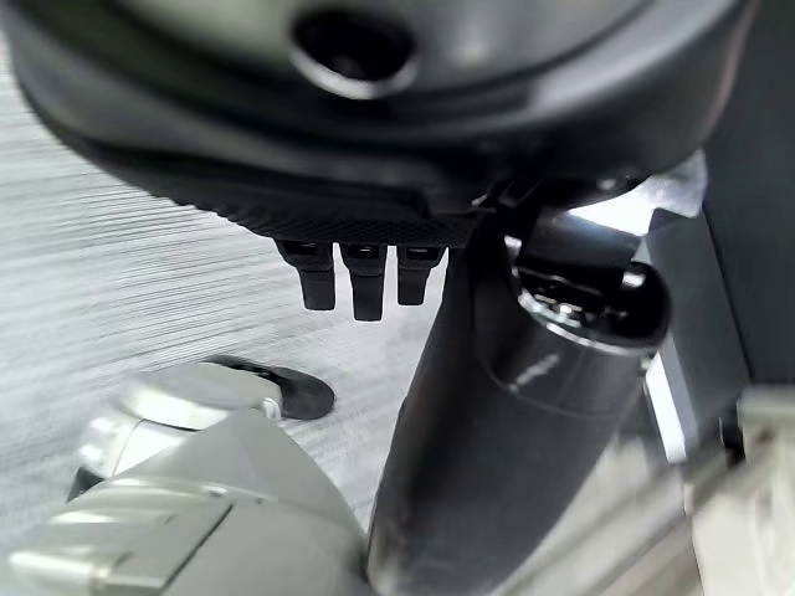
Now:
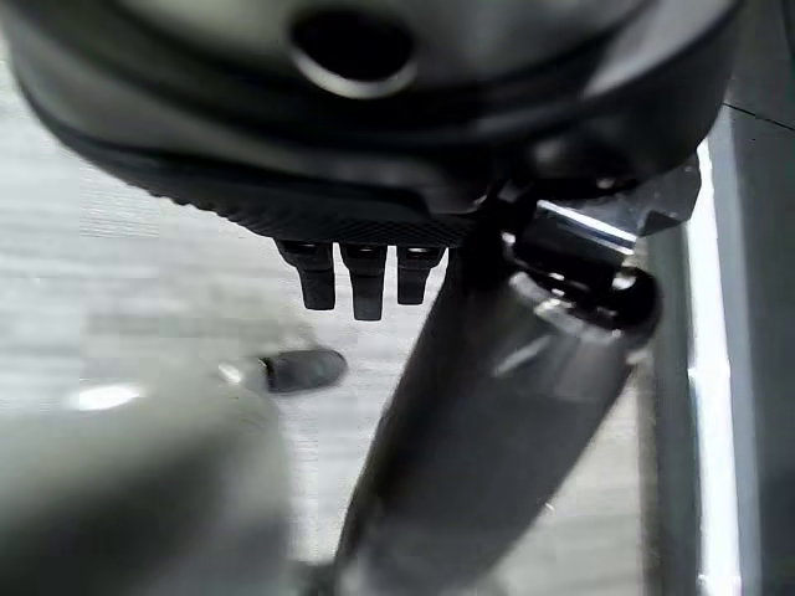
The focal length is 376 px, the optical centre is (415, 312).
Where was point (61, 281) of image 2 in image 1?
out of view
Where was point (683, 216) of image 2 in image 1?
on the gripper
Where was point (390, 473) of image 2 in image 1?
on the gripper
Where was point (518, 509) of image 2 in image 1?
on the gripper
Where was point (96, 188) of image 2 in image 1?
out of view
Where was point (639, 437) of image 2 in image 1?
hidden
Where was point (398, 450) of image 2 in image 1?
on the gripper
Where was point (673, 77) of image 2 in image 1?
on the gripper
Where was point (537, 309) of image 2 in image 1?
moved
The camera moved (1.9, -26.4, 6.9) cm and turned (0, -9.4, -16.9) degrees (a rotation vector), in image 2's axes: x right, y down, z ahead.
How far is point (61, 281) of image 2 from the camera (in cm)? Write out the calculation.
Match in image 1: out of view, so can't triangulate
Depth ≈ 50.6 cm
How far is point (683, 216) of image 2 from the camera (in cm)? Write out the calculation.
Match in image 1: it moves with the camera, so can't triangulate
Depth ≈ 6.0 cm
